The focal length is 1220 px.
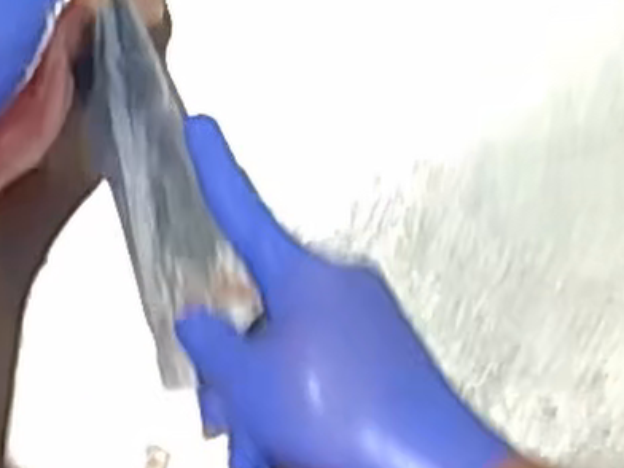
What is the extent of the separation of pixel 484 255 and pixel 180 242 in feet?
0.50

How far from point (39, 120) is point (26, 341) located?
10.9 centimetres

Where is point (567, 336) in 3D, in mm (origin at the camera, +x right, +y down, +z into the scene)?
(115, 46, 551)

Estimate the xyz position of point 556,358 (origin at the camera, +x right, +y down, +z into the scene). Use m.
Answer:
(0.110, 0.056, 0.552)

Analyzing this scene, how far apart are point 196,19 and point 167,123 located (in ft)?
0.29

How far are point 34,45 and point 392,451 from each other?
0.613 ft

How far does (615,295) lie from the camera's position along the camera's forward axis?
547 mm

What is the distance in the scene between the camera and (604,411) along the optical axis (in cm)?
54.6

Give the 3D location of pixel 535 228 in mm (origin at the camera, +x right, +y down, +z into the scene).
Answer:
(101, -3, 554)

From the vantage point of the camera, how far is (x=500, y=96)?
1.829 ft

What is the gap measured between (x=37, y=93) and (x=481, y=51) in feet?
0.66

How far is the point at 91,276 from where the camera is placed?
548 millimetres

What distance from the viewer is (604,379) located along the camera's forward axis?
1.794ft

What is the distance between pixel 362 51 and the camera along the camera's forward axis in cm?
55.9

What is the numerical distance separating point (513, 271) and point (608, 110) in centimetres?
8.5

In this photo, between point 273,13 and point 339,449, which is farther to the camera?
point 273,13

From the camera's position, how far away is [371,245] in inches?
22.06

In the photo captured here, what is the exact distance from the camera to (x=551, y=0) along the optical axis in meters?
0.56

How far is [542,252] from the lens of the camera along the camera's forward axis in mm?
554
